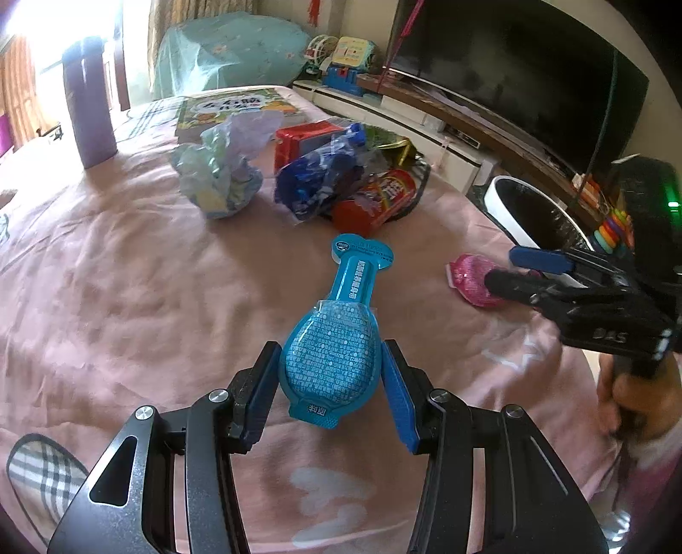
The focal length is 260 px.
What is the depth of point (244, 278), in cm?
15.9
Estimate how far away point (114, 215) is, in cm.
17.5
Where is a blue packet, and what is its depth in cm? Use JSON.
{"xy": [330, 360], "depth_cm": 10.5}
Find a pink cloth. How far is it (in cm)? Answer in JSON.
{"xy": [131, 301], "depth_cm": 13.5}
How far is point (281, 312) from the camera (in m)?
0.15
